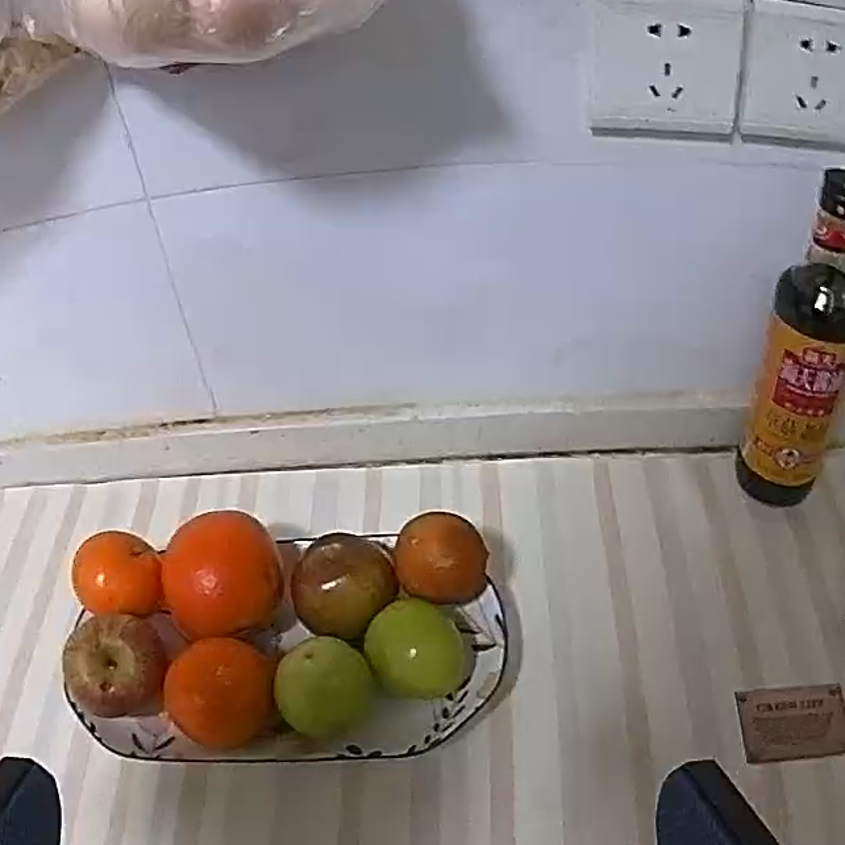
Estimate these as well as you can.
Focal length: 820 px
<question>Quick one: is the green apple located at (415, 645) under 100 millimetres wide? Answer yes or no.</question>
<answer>yes</answer>
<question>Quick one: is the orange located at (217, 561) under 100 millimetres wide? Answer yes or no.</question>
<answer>yes</answer>
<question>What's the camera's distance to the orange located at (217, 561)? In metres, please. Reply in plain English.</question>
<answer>The distance between the lens and the orange located at (217, 561) is 0.472 metres.</answer>
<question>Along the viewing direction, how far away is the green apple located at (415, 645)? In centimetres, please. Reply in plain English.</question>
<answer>Along the camera's viewing axis, the green apple located at (415, 645) is 44.5 centimetres out.</answer>
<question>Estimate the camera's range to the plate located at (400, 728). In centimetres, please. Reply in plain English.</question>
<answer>From where the picture was taken, the plate located at (400, 728) is about 45.9 centimetres away.</answer>
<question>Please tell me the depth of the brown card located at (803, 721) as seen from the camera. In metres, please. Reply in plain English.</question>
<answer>Relative to the camera, the brown card located at (803, 721) sits at a depth of 0.433 metres.</answer>
